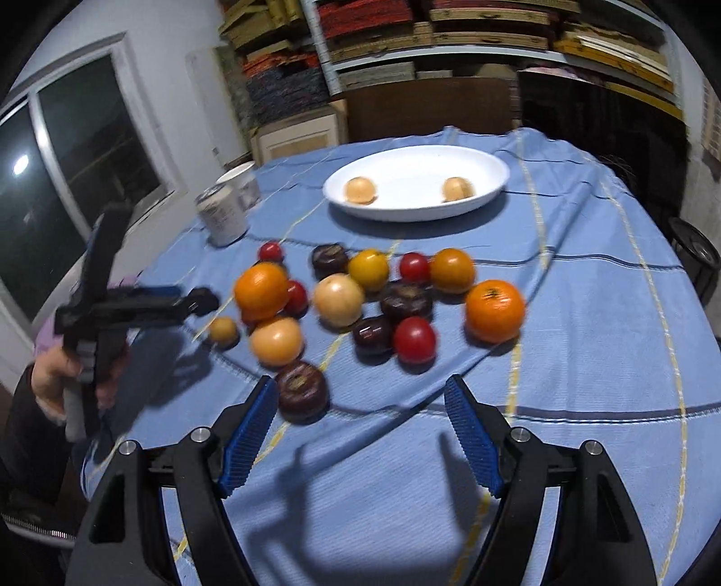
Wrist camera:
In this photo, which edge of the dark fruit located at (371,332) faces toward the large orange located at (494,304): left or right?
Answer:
right
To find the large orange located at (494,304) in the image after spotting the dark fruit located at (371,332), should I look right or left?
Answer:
right
